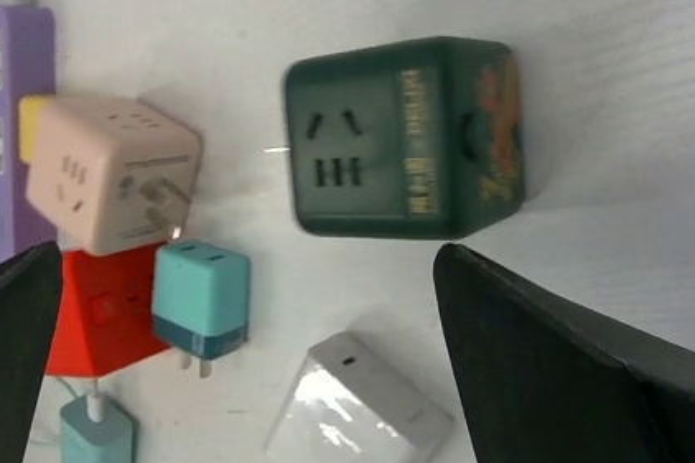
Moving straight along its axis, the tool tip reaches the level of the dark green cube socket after 1.6 inches.
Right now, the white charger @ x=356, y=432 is 4.8 inches from the gripper tips.
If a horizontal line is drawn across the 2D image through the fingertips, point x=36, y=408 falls below it.
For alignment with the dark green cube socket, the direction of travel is right.
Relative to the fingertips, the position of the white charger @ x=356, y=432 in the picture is lower.
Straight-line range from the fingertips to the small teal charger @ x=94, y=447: 9.7 inches.
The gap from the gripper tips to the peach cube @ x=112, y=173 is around 5.3 inches.
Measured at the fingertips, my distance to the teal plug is 5.5 inches.
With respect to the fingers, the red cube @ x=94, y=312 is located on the left.
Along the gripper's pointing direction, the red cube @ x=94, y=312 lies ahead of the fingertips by 2.4 inches.
